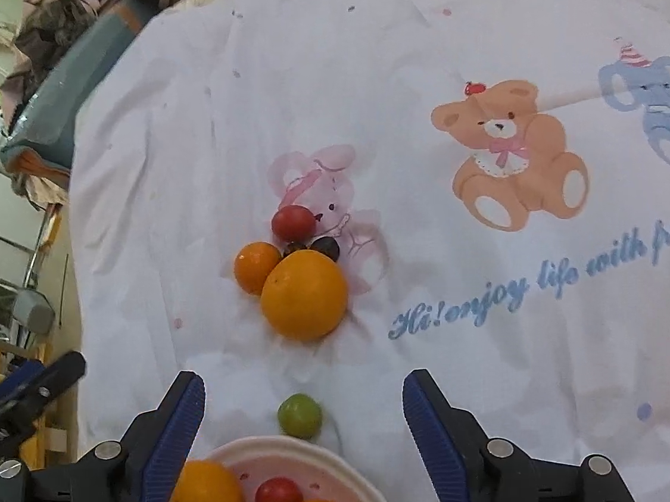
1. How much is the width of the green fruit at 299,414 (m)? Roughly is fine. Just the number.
0.03
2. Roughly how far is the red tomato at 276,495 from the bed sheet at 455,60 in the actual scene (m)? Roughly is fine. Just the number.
0.38
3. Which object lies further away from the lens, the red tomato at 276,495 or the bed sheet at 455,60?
bed sheet
